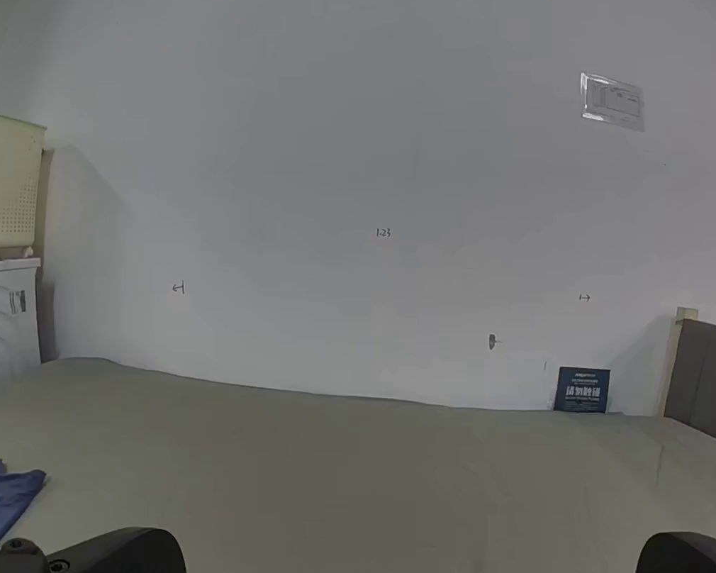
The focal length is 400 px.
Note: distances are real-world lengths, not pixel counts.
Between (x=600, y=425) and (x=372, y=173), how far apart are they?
0.948m

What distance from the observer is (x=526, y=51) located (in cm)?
105.5

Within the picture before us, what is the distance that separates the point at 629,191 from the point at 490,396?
0.769 meters

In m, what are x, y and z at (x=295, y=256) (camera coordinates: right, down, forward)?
(-0.182, -0.089, 1.177)

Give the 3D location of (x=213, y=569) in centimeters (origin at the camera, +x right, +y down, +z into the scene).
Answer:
(-18.9, 33.2, 39.0)

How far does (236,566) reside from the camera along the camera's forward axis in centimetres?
40.3

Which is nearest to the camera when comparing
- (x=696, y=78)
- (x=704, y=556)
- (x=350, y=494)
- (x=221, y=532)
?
(x=704, y=556)

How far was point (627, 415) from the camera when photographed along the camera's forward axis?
3.149 ft

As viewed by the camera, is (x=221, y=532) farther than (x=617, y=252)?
No

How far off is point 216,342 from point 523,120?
45.22 inches

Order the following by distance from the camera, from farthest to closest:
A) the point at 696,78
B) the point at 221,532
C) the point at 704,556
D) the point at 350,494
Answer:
1. the point at 696,78
2. the point at 350,494
3. the point at 221,532
4. the point at 704,556

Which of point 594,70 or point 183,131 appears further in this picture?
point 183,131

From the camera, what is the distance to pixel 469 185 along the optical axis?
110.0 cm

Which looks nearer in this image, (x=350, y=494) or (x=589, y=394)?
(x=350, y=494)

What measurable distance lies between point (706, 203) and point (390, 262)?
1.077 meters

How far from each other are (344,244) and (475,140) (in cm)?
48.1

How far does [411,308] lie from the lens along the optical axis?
113.4cm

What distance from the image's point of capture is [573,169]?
105.3cm

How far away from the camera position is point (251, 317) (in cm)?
120.4

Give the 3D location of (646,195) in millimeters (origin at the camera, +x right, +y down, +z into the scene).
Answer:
(873, -313, 1017)

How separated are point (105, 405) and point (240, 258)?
57.2cm

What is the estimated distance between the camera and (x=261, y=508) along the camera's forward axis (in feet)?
1.755

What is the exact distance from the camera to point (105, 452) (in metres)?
0.642
